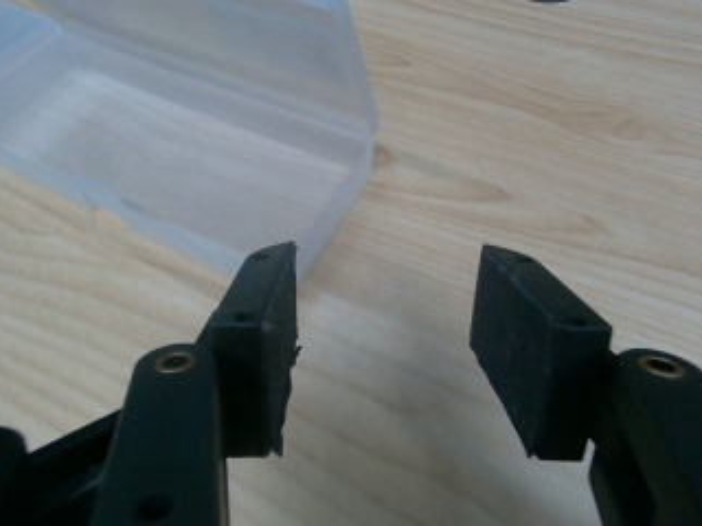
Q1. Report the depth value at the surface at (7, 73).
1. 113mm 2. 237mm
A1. 2

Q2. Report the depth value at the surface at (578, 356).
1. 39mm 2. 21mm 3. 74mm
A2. 3

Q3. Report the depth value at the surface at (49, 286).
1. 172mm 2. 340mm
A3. 1

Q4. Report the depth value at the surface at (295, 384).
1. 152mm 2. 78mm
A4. 1

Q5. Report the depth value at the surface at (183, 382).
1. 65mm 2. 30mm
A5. 1

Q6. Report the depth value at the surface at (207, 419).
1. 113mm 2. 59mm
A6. 2

